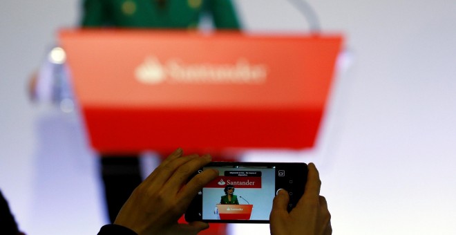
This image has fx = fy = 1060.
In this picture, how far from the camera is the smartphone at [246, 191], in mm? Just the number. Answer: 1267
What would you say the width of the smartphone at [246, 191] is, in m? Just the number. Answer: 0.074
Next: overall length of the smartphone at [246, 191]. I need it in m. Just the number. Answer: 0.150
